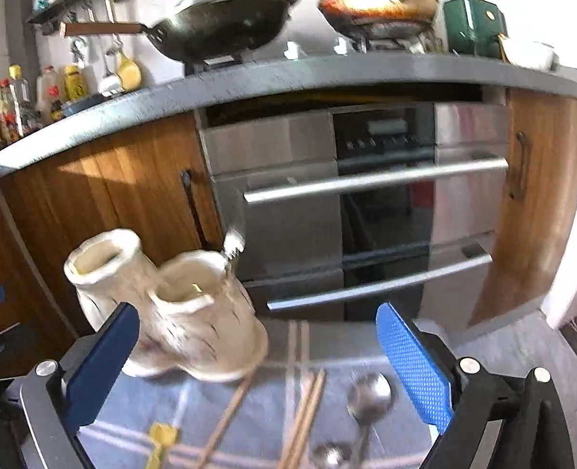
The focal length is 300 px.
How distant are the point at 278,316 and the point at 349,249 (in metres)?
0.189

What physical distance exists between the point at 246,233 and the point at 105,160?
0.897 feet

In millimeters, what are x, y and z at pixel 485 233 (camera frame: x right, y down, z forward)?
(449, 3, 563)

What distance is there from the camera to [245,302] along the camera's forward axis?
266mm

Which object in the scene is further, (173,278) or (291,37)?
(291,37)

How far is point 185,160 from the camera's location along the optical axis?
43.0 cm

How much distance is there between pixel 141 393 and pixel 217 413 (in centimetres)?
9.4

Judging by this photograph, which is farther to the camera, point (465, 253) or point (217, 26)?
point (465, 253)

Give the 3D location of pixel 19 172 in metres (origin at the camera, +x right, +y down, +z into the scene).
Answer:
(-0.516, -0.117, 0.385)

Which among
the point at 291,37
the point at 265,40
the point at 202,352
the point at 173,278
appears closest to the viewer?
the point at 202,352

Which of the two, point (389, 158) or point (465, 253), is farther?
point (465, 253)

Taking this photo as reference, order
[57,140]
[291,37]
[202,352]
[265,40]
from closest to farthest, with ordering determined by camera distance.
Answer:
[202,352] < [57,140] < [265,40] < [291,37]

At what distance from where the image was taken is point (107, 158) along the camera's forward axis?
1.337 feet

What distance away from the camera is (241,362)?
0.272m

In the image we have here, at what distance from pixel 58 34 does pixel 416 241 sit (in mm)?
1305

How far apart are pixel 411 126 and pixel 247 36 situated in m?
0.377

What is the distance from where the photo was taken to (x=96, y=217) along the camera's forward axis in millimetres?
455

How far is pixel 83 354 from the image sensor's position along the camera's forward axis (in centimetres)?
6.7

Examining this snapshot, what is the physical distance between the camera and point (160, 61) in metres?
0.791

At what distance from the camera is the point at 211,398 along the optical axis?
0.864ft

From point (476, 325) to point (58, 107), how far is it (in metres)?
1.479

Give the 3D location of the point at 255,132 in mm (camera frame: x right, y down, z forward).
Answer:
(-47, -152, 421)

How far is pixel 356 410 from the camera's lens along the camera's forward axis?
0.232 meters
